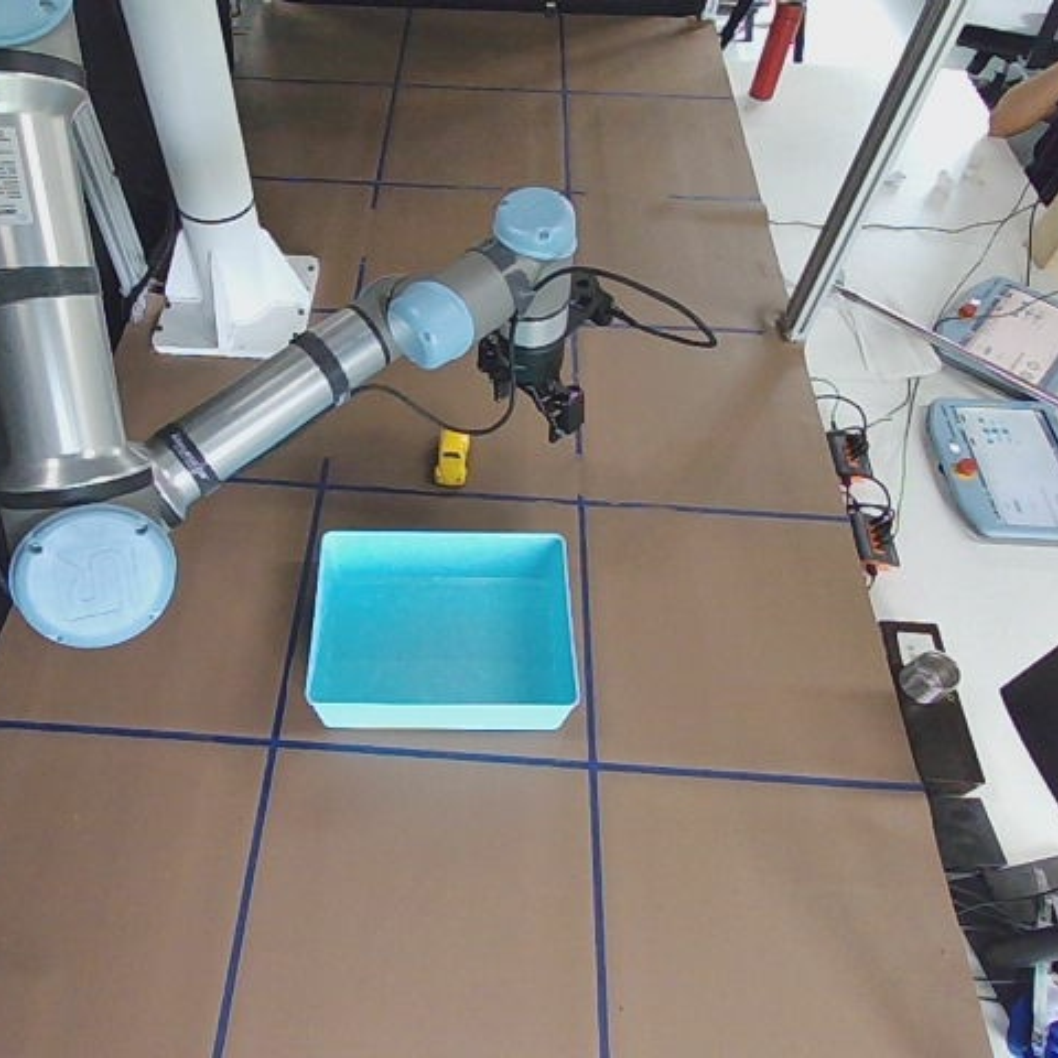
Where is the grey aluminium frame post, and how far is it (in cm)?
(929, 36), 102.7 cm
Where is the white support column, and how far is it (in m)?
(230, 289), 1.371 m
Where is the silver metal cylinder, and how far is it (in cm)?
(933, 675), 109.0 cm
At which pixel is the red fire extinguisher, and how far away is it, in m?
(783, 34), 1.961 m
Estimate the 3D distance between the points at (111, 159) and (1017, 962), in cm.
163.1
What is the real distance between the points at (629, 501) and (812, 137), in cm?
135.6
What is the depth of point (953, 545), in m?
1.317
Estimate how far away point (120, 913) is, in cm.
91.1
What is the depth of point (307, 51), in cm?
205.0
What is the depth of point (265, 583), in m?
1.155
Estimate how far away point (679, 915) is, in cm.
91.2
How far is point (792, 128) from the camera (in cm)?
203.4
